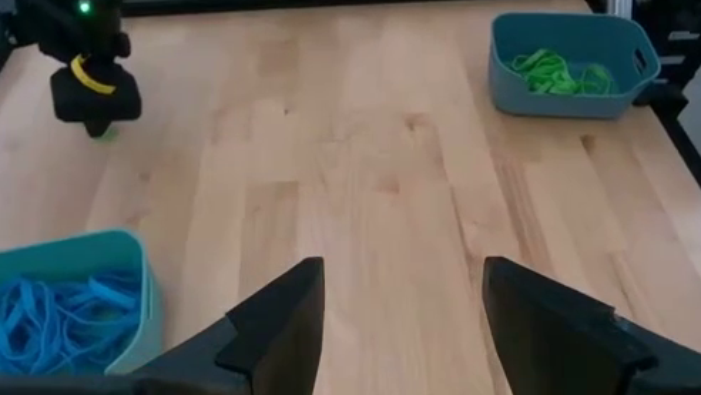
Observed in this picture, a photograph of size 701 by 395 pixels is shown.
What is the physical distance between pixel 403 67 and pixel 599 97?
206 millimetres

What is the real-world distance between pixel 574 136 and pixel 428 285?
229 mm

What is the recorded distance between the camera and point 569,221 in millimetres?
399

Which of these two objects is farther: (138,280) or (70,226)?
(70,226)

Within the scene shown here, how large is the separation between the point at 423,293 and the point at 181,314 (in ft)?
0.62

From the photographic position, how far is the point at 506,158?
44.3cm

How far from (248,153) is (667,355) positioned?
1.398 ft

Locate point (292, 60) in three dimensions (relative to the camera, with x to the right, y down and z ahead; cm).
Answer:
(-6.6, -15.8, 53.9)

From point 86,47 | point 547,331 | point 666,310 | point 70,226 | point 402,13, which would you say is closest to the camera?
point 547,331

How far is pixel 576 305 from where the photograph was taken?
0.08m

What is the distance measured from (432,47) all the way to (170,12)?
0.34 metres

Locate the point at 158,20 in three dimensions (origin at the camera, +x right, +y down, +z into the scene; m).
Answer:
(-0.244, -0.225, 0.595)

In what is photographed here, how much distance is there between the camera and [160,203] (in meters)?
0.42

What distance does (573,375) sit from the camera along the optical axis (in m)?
0.07

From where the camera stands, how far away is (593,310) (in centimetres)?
7.5

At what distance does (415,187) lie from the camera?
0.43 meters

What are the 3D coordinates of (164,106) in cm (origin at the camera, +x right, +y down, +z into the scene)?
(-19.9, -9.8, 50.1)

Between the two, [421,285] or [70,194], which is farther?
[70,194]

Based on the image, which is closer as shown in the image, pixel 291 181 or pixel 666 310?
pixel 666 310

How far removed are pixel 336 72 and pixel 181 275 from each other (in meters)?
0.28

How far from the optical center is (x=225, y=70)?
53.2cm

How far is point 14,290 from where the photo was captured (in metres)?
0.34

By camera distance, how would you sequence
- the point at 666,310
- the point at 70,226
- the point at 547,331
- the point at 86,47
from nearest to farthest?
the point at 547,331
the point at 666,310
the point at 86,47
the point at 70,226
